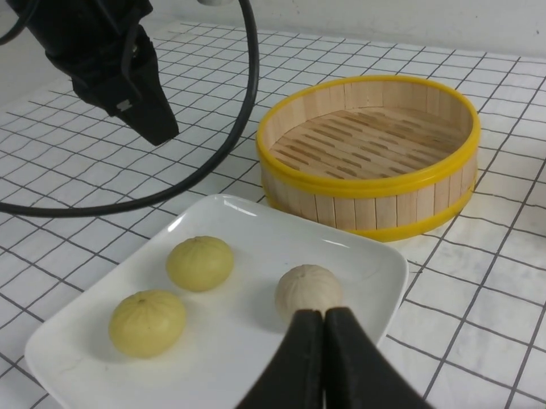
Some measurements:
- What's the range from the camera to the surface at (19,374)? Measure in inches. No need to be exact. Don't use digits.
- Sixteen inches.
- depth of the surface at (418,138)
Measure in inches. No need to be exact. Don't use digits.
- Twenty-two inches.
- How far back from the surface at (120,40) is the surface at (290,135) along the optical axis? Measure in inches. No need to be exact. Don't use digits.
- Eleven inches.
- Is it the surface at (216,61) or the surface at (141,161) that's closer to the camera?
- The surface at (141,161).
